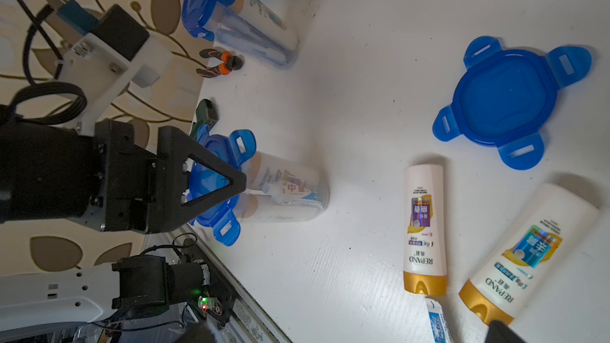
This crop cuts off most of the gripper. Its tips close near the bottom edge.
What's the straight-line gap from fingertip to the white bottle at (557, 217), in inches? 7.7 in.
